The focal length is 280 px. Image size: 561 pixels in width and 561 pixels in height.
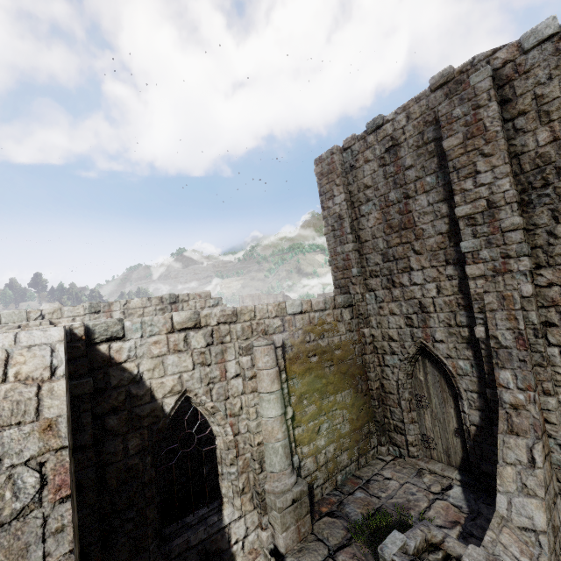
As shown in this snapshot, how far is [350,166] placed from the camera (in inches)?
436

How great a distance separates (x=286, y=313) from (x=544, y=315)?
654cm

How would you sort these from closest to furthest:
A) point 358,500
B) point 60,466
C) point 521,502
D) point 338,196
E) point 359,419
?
point 60,466
point 521,502
point 358,500
point 359,419
point 338,196

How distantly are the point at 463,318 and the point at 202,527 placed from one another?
28.5ft

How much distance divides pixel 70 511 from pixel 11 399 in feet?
4.74

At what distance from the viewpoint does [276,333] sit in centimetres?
840

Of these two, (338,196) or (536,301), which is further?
(338,196)

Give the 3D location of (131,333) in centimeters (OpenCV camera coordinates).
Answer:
(-324, 116, 611)

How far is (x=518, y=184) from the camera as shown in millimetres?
7082

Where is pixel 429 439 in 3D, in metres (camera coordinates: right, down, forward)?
(5.07, 5.40, 9.52)

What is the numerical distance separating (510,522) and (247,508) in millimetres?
5777

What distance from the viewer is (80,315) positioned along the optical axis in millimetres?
8828

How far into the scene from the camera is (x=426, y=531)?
4.63m

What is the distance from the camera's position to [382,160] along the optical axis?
998 cm

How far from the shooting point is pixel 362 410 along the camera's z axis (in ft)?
33.4

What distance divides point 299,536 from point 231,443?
2837mm

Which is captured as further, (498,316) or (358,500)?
(358,500)

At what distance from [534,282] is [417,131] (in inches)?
219

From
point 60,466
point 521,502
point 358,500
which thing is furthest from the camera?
point 358,500

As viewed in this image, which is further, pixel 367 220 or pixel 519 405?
pixel 367 220

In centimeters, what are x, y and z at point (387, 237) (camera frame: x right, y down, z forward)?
(381, -155, 1004)

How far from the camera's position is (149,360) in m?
6.24

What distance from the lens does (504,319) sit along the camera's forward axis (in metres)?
7.05
